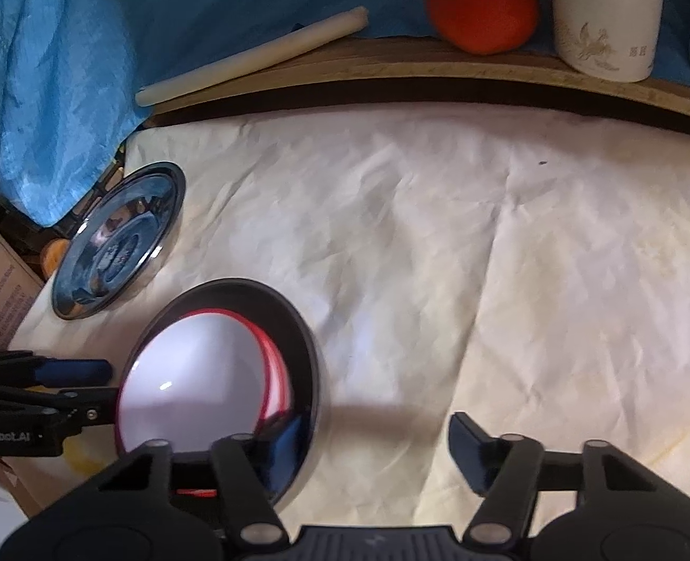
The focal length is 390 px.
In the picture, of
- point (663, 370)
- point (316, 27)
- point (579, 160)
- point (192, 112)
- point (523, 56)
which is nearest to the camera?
point (663, 370)

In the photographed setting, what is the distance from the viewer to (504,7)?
6.69 inches

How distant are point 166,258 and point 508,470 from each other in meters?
0.298

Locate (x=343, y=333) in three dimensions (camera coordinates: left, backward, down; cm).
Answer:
(0.1, -21.4, 2.9)

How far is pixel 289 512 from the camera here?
0.565ft

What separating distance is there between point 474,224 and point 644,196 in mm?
117

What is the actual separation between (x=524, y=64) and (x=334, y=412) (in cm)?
23.0

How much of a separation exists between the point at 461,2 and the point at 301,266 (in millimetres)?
192

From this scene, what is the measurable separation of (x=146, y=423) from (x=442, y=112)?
0.273m

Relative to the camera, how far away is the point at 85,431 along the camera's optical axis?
23.7 cm

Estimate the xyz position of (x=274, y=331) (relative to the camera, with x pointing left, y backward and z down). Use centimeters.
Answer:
(3.0, -16.2, 2.1)

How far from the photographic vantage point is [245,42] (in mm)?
311

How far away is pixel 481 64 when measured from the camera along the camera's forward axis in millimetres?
208

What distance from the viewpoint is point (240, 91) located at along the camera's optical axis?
0.991 ft

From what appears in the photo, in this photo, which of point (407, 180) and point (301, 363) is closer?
point (301, 363)

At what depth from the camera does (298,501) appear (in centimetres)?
17.4

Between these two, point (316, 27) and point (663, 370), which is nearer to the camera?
point (663, 370)

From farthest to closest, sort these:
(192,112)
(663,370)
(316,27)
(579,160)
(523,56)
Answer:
(192,112)
(316,27)
(579,160)
(523,56)
(663,370)

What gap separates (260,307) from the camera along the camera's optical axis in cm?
17.0

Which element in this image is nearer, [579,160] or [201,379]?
[201,379]

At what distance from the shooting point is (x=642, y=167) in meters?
0.197

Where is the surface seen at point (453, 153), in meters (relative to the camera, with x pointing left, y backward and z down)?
(-0.072, -0.254, -0.089)
